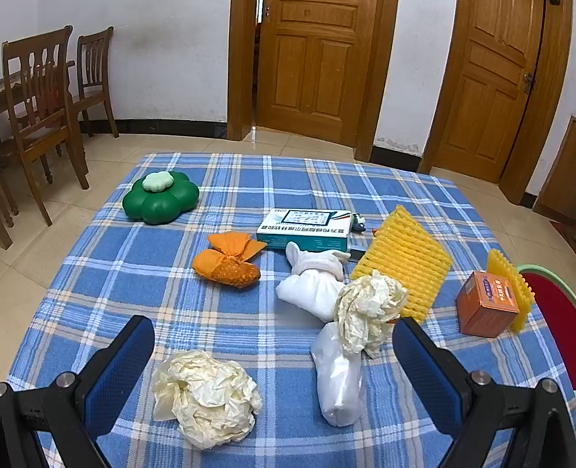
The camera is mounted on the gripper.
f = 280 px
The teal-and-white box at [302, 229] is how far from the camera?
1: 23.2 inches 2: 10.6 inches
2
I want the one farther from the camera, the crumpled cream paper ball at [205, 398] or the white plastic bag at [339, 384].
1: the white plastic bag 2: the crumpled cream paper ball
1
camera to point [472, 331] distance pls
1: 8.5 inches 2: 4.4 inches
1
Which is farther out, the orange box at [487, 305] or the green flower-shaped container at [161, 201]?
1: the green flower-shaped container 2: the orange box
1
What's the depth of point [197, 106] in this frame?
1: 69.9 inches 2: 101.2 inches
1
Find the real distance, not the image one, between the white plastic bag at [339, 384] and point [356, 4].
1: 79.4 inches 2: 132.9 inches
1
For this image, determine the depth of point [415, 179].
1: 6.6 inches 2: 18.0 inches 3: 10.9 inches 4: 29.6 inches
2
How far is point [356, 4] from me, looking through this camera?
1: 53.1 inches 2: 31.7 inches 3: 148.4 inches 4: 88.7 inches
1
